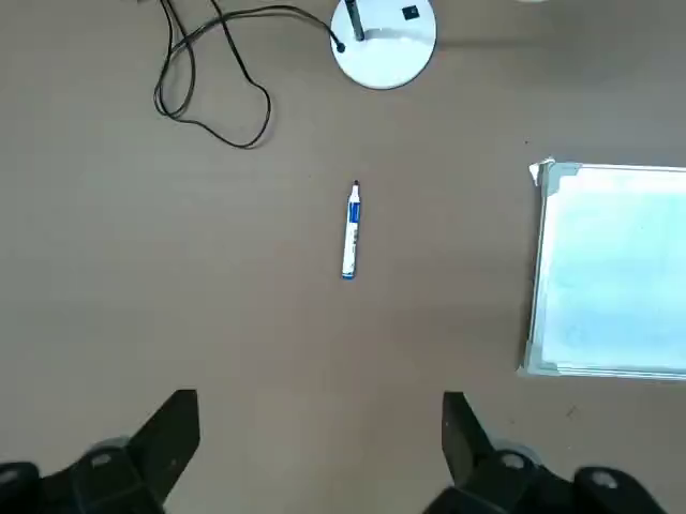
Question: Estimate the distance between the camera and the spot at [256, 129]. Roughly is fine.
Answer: 58 cm

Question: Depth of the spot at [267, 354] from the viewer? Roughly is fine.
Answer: 61 cm

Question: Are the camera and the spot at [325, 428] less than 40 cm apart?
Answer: no

